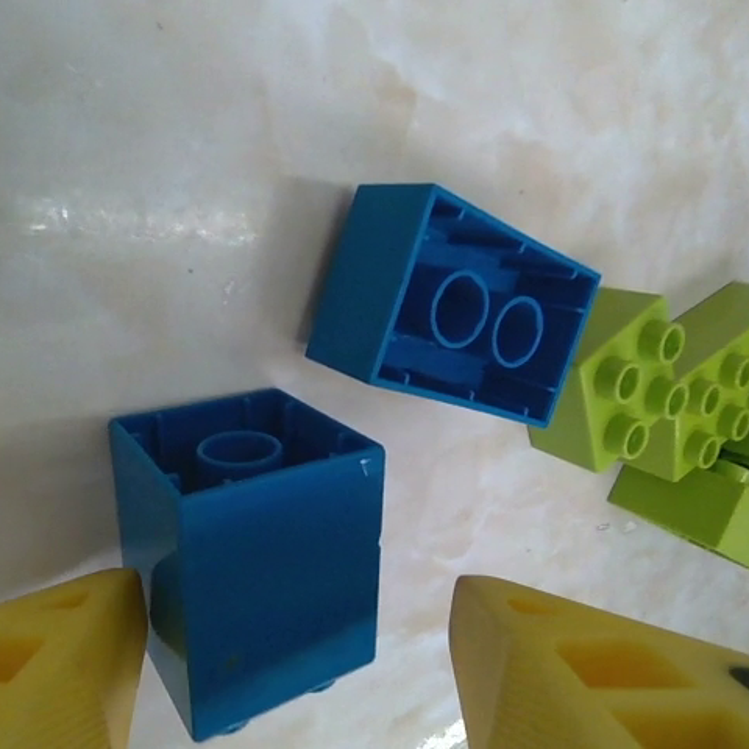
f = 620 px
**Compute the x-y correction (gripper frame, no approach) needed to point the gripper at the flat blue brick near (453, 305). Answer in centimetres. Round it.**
To line the gripper up with the flat blue brick near (453, 305) in its own frame, it should move 3 centimetres right and 4 centimetres up.

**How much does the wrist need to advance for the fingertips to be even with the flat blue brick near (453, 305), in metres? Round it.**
Approximately 0.03 metres.

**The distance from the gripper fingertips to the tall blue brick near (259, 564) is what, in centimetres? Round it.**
About 2 centimetres from the tall blue brick near (259, 564).

